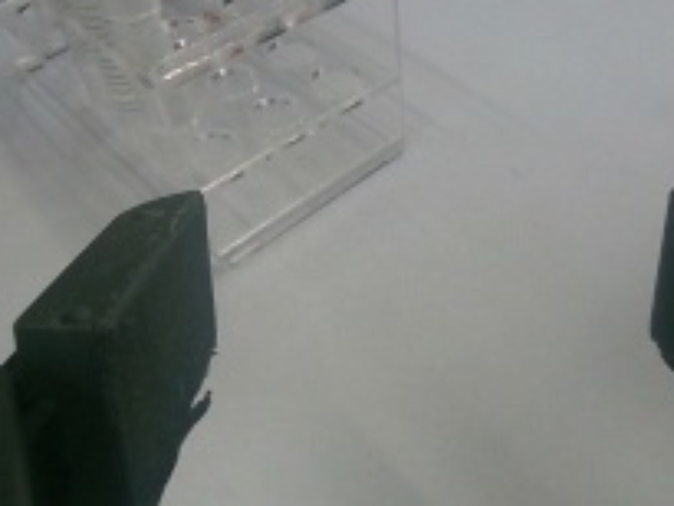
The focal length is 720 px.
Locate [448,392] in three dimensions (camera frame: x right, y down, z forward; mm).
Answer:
(30, 37, 190)

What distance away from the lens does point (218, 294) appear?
0.221 metres

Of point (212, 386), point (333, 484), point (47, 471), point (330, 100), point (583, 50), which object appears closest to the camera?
point (47, 471)

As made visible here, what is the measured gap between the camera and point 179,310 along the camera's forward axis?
0.088 meters

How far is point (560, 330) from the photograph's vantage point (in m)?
0.199

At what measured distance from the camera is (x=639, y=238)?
21.7cm

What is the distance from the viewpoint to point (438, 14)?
0.310 m

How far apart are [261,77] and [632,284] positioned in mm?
135

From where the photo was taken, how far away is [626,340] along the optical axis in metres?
0.194

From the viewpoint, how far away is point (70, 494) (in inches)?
2.96

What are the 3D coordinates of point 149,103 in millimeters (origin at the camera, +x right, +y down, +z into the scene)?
(-46, -37, 181)

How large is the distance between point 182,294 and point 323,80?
0.528 ft

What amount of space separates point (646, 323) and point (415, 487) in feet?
0.265

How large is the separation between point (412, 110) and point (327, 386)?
4.77 inches

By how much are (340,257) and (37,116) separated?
0.147 meters

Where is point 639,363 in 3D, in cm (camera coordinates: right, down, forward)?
(8.2, 3.0, 18.9)

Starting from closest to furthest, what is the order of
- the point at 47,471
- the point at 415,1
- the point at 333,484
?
the point at 47,471 < the point at 333,484 < the point at 415,1

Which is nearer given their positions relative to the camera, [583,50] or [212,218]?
[212,218]

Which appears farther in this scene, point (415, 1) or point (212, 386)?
point (415, 1)

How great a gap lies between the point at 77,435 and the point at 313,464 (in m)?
0.115

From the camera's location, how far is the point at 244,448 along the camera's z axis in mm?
186

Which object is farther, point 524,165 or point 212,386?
point 524,165

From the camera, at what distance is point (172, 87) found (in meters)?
0.178
